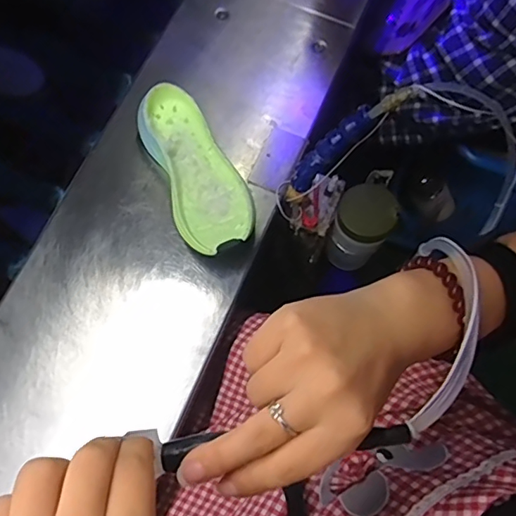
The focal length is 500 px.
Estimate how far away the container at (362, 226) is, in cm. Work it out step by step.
Edges: (382, 184), (339, 269)
Real size ≈ 12.8 cm
Apparent size = √((382 − 339)² + (269 − 184)²) = 95 px
Depth = focal length × real size / apparent size = 500 × 12.8 / 95 = 67.4 cm
